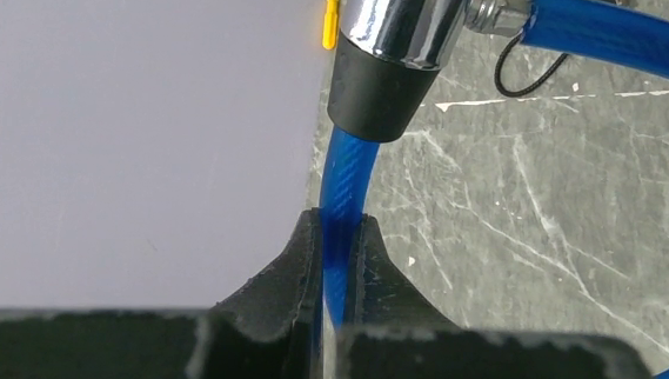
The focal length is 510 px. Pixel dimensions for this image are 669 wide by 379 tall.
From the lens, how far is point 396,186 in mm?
616

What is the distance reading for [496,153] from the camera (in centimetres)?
48.8

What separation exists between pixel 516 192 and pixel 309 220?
374 mm

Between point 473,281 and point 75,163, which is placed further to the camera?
point 75,163

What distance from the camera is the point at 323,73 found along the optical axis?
31.64 inches

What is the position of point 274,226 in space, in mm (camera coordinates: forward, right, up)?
(791, -91, -56)

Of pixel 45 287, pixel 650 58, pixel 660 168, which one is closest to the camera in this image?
pixel 650 58

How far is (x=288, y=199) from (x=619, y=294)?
0.516m

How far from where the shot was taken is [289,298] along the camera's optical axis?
0.087 metres

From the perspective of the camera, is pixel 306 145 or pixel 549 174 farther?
pixel 306 145

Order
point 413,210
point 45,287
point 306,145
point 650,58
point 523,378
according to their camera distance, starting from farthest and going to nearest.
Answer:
1. point 306,145
2. point 45,287
3. point 413,210
4. point 650,58
5. point 523,378

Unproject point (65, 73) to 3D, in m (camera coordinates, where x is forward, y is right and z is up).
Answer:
(0.626, -0.324, 0.140)

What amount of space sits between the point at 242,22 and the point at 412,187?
35.5 cm

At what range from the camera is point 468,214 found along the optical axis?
1.678ft

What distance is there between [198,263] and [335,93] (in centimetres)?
66.3

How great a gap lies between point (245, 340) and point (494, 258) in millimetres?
465

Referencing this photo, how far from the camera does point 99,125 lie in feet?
2.140

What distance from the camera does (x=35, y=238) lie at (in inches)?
24.86

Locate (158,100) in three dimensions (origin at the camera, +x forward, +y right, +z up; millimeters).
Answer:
(685, -233, 118)

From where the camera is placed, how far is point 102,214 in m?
0.666

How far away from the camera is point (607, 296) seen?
0.380 meters

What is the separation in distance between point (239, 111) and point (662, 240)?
562 millimetres
